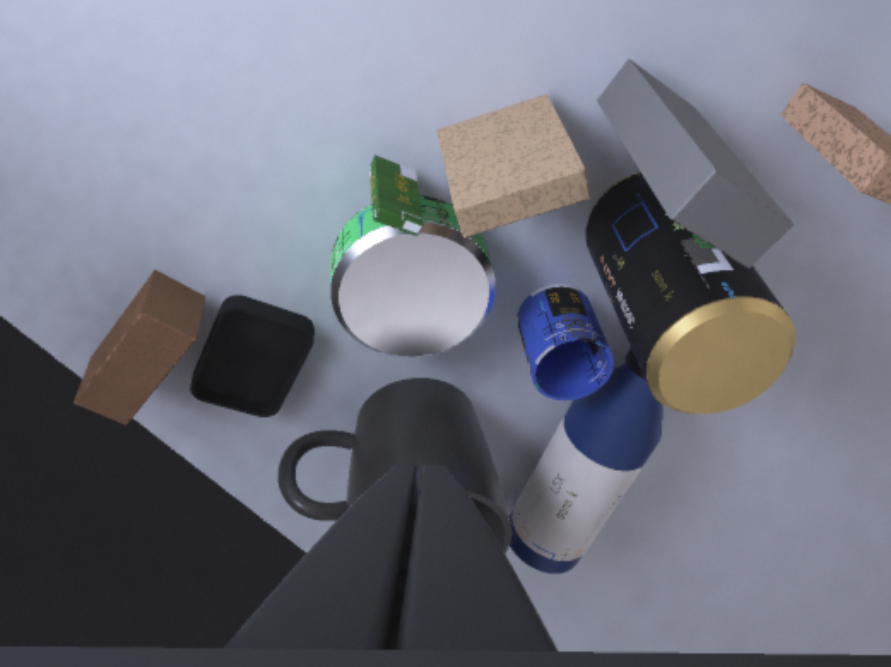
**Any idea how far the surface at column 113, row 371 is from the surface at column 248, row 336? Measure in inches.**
2.9 inches

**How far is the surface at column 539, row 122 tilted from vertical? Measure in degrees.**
0 deg

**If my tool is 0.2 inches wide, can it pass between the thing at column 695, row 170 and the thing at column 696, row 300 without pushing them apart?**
yes

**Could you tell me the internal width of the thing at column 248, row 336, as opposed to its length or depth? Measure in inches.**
1.9 inches

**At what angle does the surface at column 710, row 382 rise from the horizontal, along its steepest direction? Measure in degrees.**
0 deg

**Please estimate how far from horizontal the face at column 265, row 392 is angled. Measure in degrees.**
1 deg

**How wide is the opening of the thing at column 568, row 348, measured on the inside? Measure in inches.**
1.6 inches

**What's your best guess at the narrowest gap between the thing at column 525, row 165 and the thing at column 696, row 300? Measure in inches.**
1.9 inches

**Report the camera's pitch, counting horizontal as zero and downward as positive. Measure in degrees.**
51 deg

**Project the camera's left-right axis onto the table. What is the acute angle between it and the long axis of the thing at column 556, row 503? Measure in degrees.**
72 deg

